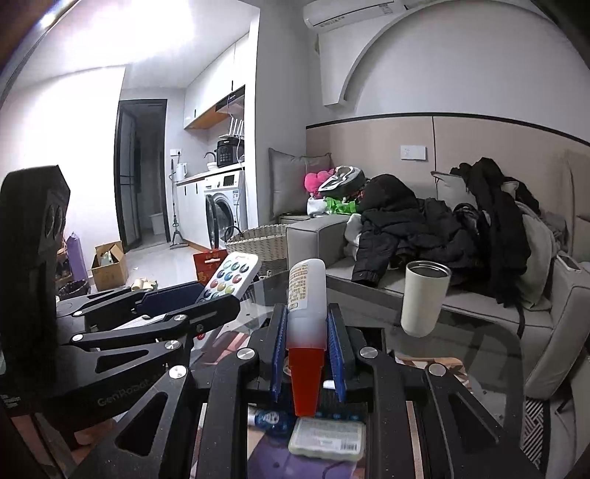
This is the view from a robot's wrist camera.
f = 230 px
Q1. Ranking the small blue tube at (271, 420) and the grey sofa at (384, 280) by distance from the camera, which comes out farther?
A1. The grey sofa sits farther back.

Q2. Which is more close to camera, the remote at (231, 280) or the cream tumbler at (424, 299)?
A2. The remote is closest.

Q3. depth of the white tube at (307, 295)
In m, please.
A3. Roughly 0.113 m from the viewpoint.

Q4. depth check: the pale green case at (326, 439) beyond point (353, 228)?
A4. Nope

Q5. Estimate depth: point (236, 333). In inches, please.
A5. Somewhere near 15.5 in.

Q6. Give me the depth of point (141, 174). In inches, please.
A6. 96.8 in.

